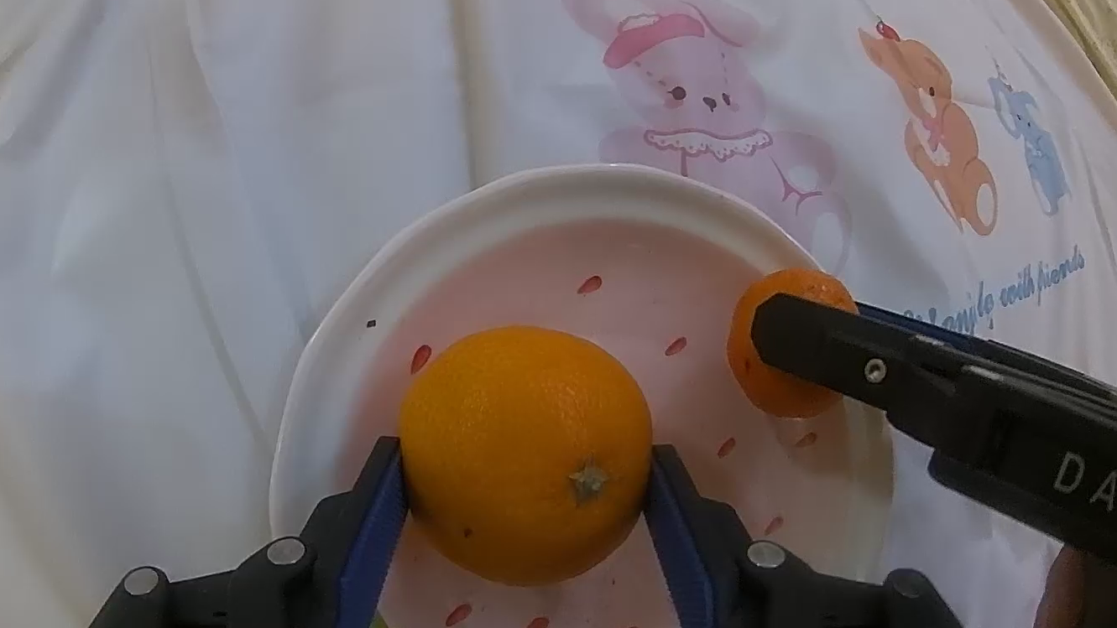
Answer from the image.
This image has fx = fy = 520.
In the wrist camera image, does the big yellow-orange fruit seen at (523, 429) need to be moved right or left to be at the white cloth seen at (238, 28)?

Left

Judging by the image, which way, down or up, should the big yellow-orange fruit seen at (523, 429) go to reach the white cloth seen at (238, 28)?

Up

Would you say the big yellow-orange fruit seen at (523, 429) is narrower than 26 millimeters?

No

